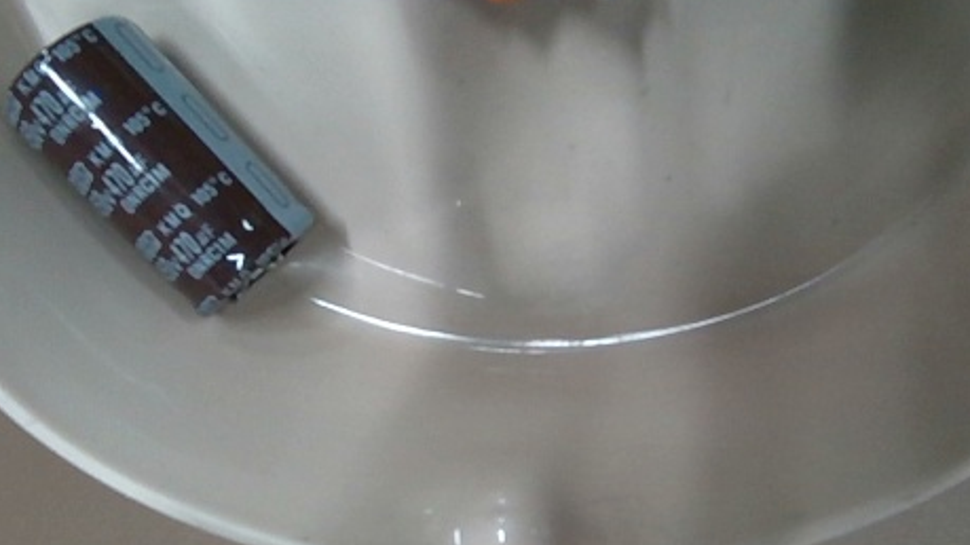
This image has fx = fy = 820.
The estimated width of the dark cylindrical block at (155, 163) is 2.8 cm.
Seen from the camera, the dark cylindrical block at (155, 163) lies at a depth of 14.9 cm.
